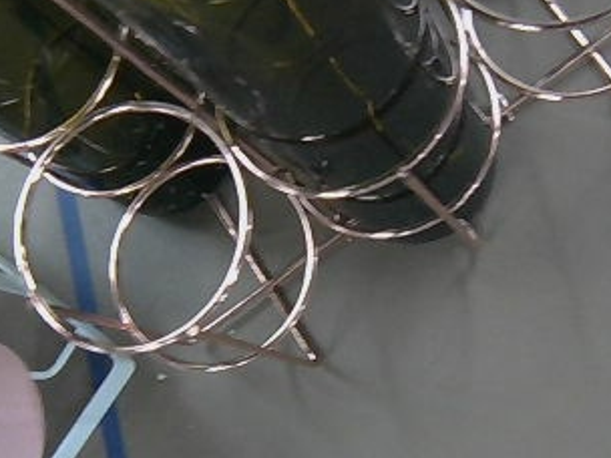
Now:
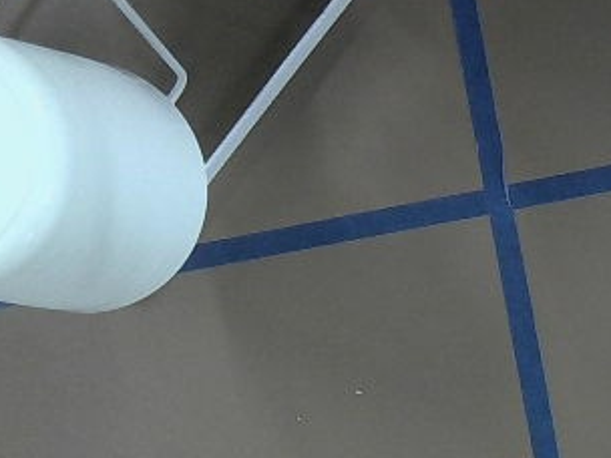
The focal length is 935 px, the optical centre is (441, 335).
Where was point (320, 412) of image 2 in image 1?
out of view
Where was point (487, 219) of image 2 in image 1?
out of view
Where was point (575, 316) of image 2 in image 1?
out of view
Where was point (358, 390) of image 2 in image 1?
out of view
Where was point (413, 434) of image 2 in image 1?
out of view
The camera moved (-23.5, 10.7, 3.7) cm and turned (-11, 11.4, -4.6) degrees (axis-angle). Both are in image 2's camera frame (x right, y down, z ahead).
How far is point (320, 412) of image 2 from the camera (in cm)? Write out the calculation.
Match in image 1: out of view, so can't triangulate
Depth ≈ 36.5 cm
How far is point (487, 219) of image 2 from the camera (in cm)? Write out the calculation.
Match in image 1: out of view, so can't triangulate
Depth ≈ 35.9 cm
